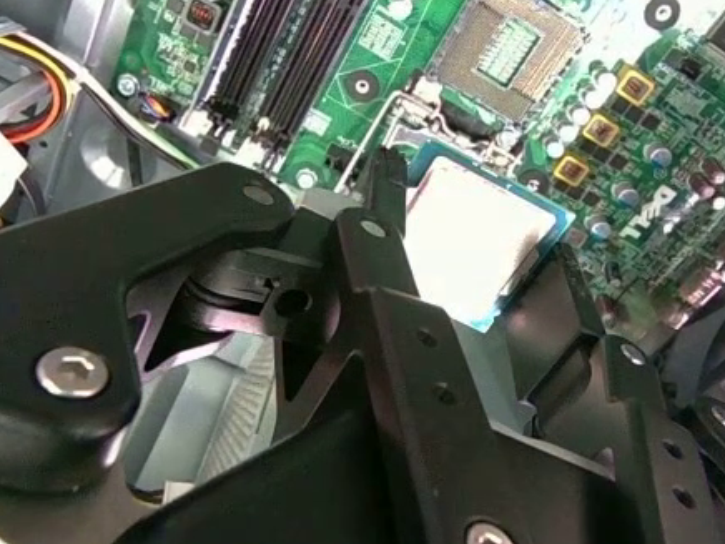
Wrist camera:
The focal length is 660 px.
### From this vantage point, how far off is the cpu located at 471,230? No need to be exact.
Roughly 14 centimeters.

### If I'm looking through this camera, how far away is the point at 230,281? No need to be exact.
It's roughly 11 centimeters from the lens.

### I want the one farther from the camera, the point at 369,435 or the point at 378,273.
The point at 378,273 is the more distant one.

